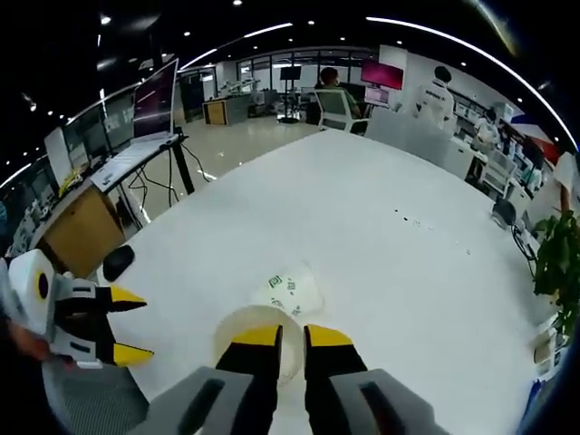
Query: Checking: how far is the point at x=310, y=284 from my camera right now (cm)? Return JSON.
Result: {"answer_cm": 22.0}
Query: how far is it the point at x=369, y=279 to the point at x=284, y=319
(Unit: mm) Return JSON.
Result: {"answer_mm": 204}
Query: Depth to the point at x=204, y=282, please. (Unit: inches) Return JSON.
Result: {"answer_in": 11.4}
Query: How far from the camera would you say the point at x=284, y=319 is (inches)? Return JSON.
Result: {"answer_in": 5.6}
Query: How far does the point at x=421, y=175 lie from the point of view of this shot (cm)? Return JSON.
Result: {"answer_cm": 60.4}
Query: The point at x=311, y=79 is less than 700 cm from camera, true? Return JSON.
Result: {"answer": true}
